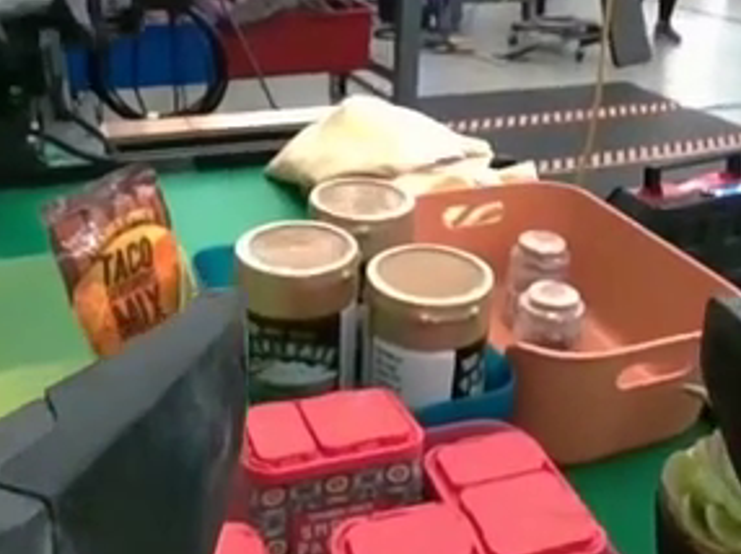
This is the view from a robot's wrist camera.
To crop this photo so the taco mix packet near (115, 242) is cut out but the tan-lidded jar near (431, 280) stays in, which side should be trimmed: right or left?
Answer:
left
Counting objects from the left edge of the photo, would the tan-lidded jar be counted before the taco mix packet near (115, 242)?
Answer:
no
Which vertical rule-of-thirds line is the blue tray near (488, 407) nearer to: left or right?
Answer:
right
